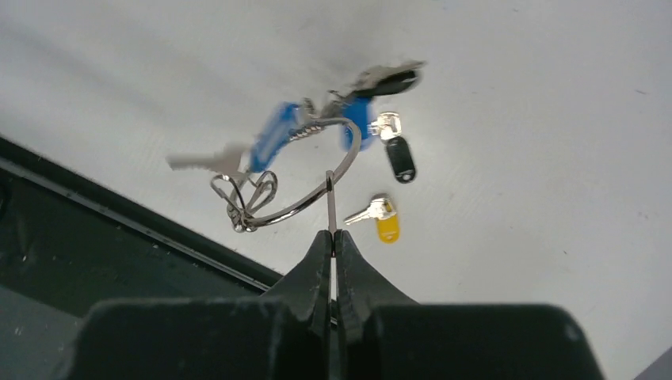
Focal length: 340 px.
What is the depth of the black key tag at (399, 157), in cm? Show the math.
True size ~ 4.8 cm
Edges: (393, 137), (408, 182)
Apparent size = sqrt((408 - 393)**2 + (182 - 137)**2) = 47 px
Depth = focal length * true size / apparent size = 340 * 4.8 / 47 = 34.7 cm
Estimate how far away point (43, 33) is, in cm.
28.1
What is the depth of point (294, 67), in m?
0.299
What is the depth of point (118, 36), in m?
0.284
